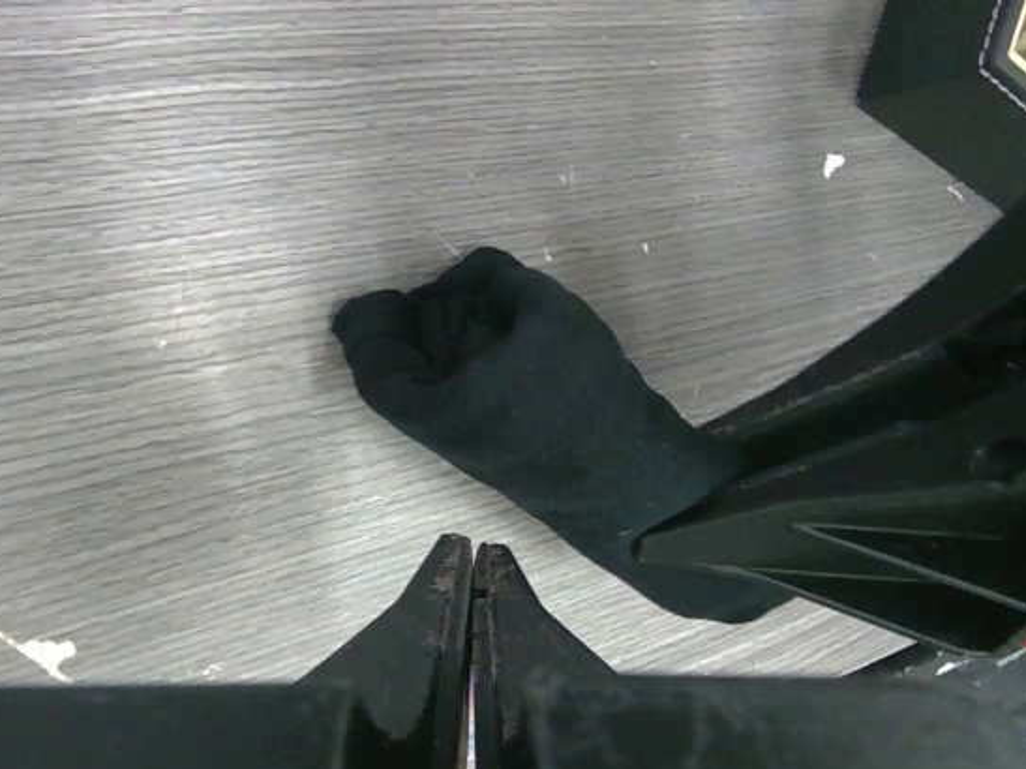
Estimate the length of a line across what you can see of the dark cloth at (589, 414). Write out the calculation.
Actual size ≈ 3.9 cm
Edge pixels: (526, 508), (627, 359)
Size in pixels = √((627 − 526)² + (508 − 359)²) = 180 px
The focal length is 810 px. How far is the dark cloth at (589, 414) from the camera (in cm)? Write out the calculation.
Depth = focal length × actual size ÷ size in pixels = 810 × 3.9 ÷ 180 = 17.6 cm
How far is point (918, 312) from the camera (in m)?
0.16
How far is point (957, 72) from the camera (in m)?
0.24
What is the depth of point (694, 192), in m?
0.25
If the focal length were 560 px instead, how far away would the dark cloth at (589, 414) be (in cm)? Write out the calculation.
Depth = focal length × actual size ÷ size in pixels = 560 × 3.9 ÷ 180 = 12.1 cm
